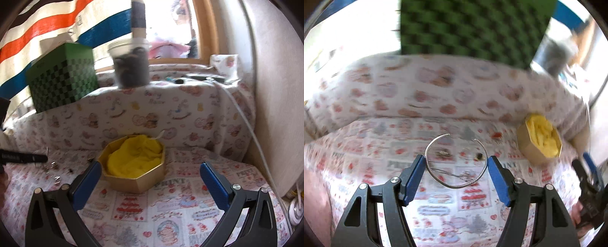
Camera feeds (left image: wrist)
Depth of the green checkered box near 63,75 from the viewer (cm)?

16.5 cm

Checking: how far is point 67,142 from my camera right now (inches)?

10.7 in

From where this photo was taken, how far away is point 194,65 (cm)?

28.6 cm

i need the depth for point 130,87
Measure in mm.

221 mm

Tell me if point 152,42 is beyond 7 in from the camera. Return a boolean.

true

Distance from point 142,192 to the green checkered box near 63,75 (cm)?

26.5 cm

